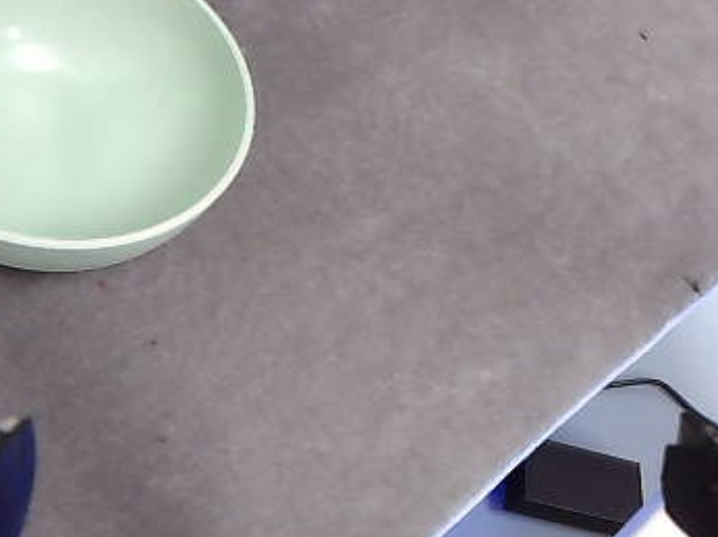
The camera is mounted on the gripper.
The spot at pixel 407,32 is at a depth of 475 mm.
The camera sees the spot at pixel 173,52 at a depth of 376 mm.
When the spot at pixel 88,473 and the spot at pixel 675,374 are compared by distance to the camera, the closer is the spot at pixel 88,473.
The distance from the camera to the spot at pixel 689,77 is 541 mm.
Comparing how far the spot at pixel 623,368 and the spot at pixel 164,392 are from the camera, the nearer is the spot at pixel 164,392.
